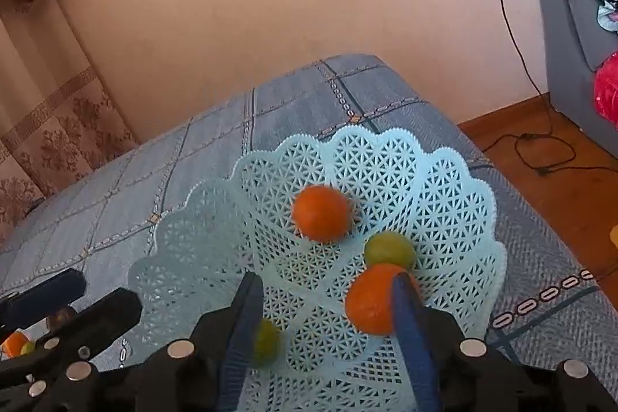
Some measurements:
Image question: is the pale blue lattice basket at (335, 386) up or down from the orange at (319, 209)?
down

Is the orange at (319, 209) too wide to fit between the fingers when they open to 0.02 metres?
Yes

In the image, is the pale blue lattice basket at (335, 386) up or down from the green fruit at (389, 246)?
down

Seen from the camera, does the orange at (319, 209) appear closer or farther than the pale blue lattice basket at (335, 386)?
farther

